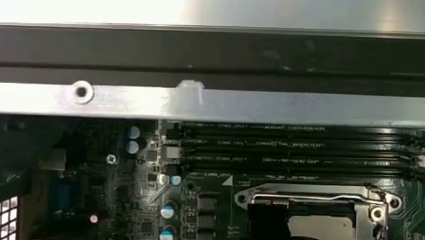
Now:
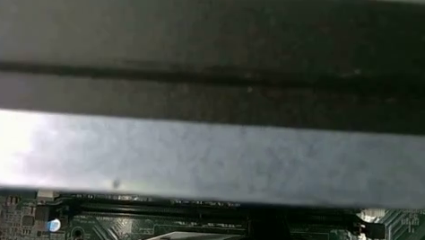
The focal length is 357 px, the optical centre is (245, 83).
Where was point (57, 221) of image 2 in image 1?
[178, 177]
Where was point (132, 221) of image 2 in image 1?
[232, 176]
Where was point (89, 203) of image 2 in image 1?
[198, 163]
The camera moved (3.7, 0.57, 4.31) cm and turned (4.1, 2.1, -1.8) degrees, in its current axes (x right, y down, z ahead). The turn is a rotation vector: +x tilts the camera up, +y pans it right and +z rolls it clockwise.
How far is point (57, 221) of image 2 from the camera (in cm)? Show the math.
Same point in image 1: (178, 177)
Lens distortion: small
Without the rotation = (178, 177) rotated by (-4.1, -2.1, 1.8) degrees = (159, 203)
Disparity in x = 159 − 57 = 102 px
Pixels from centre = 159 − 245 = -86 px
Depth = (focal length × move right − pixels from centre × move ahead) ÷ disparity = (357 × 3.7 − (-86) × 4.31) ÷ 102 = (1320.9 − (-370.66)) ÷ 102 = 1691.56 ÷ 102 = 16.6 cm
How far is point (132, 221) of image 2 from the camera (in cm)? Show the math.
Same point in image 1: (232, 176)
Lens distortion: small
Without the rotation = (232, 176) rotated by (-4.1, -2.1, 1.8) degrees = (215, 203)
Disparity in x = 215 − 132 = 83 px
Pixels from centre = 215 − 245 = -30 px
Depth = (focal length × move right − pixels from centre × move ahead) ÷ disparity = (357 × 3.7 − (-30) × 4.31) ÷ 83 = (1320.9 − (-129.3)) ÷ 83 = 1450.2 ÷ 83 = 17.5 cm
